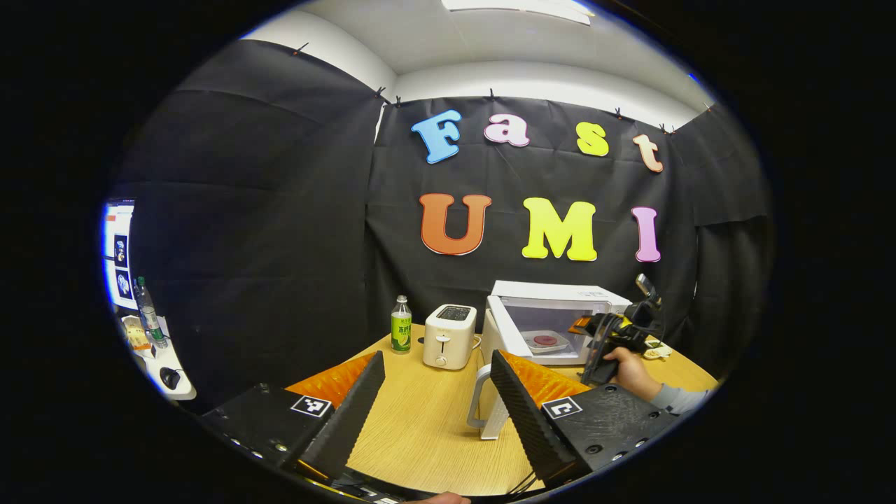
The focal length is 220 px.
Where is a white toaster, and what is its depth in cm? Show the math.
Location: (452, 319)
Edges: (424, 334), (473, 339)
Span in the image = sqrt((473 - 424)^2 + (339 - 334)^2) = 49 px
Real span ≈ 12.2 cm
Depth = focal length * real span / span in the image = 220 * 12.2 / 49 = 54.8 cm
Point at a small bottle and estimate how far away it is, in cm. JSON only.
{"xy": [400, 312], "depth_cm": 58.8}
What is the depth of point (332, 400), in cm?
7.4
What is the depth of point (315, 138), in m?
0.657
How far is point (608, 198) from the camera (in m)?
0.782
